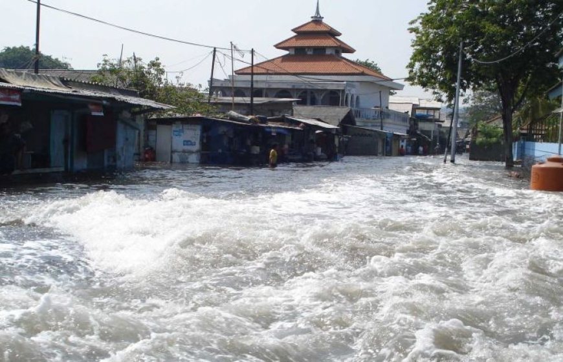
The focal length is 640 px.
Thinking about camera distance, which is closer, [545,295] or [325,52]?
[545,295]

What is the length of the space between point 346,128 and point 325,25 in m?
13.8

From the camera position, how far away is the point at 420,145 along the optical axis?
192 ft

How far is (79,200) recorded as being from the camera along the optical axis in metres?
10.1

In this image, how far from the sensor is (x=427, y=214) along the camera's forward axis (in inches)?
415

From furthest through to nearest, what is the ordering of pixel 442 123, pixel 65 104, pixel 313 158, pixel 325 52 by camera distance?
1. pixel 442 123
2. pixel 325 52
3. pixel 313 158
4. pixel 65 104

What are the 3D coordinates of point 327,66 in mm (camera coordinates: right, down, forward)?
(3624, -8996, 50344)

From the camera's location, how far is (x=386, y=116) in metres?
49.2

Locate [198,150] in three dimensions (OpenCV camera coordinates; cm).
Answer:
(-311, -113, 2423)

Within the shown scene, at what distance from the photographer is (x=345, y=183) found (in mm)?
16609

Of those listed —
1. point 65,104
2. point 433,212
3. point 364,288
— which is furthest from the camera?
point 65,104

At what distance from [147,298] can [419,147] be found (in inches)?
2140

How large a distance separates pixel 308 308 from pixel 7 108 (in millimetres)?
11617

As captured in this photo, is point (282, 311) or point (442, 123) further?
point (442, 123)

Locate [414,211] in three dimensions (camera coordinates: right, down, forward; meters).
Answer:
(2.24, 0.52, 10.83)

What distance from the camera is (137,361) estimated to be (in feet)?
13.1

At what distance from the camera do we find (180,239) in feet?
24.2

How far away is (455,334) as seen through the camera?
4.64m

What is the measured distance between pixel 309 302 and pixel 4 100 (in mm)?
9420

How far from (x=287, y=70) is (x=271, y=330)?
45.9 meters

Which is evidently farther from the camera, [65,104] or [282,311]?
[65,104]

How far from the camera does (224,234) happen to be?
7754 mm

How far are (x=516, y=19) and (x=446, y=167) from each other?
663 cm
